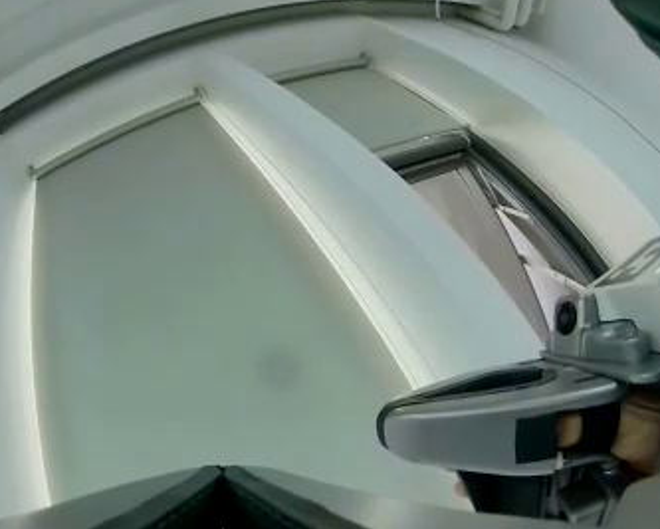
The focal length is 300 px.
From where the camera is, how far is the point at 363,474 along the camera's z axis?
1.440 ft

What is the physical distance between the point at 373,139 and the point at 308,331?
0.74 metres

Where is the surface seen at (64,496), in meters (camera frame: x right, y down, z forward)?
(-0.452, 0.423, 0.293)

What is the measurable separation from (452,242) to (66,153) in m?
1.31

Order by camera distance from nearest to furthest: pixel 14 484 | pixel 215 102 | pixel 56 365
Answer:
pixel 14 484
pixel 56 365
pixel 215 102

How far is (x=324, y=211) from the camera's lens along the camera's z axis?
66.1 centimetres

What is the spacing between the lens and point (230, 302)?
1.951 feet

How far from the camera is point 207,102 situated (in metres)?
1.06

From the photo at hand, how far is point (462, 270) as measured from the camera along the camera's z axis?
0.46 meters

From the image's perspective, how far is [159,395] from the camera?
0.45 meters

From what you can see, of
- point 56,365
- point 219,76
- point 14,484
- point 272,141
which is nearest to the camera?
point 14,484

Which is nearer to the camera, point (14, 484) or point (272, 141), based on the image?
point (14, 484)

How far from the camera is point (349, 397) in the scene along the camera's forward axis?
0.51 m

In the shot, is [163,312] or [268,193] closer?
[163,312]

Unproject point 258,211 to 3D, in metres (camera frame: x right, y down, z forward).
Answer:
(-0.174, -0.140, 0.760)

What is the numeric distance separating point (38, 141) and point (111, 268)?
769 millimetres

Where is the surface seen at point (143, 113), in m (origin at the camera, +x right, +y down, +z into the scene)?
(-0.682, -0.644, 1.011)

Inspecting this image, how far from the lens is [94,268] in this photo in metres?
0.60

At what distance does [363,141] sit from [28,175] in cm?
126.1

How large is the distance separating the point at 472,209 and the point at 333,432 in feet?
3.51

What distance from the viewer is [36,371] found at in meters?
0.42

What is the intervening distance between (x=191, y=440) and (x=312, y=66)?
4.990ft

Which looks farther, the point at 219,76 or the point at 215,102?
the point at 215,102
